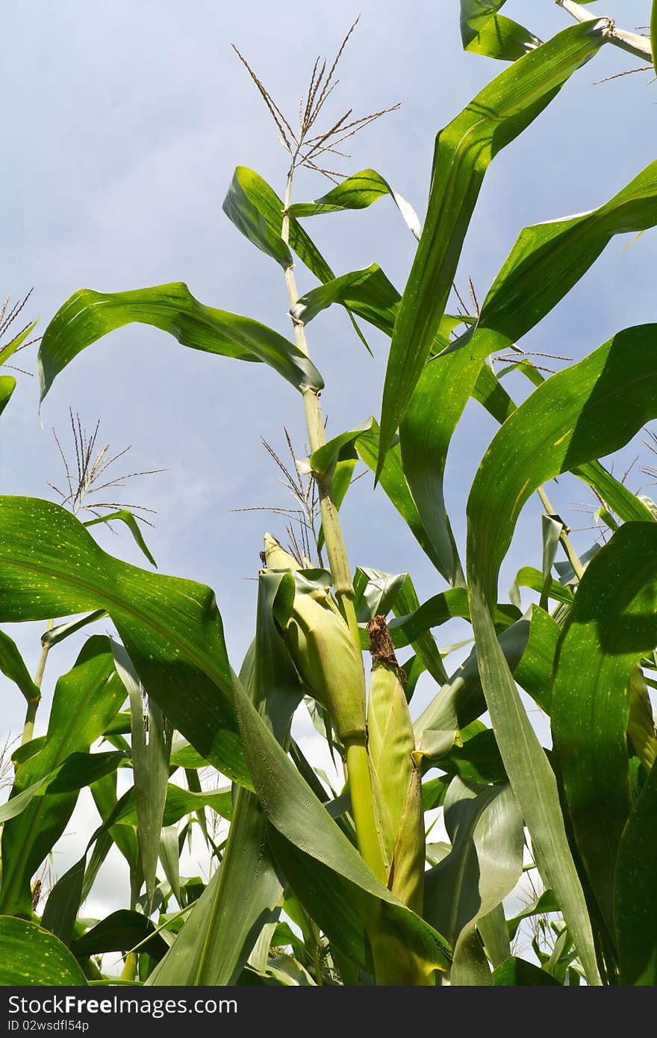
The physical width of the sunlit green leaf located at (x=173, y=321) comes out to 6.0 cm.
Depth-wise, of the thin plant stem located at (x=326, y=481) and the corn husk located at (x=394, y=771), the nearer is the corn husk.
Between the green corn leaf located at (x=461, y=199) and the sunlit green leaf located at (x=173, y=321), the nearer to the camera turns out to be the green corn leaf.
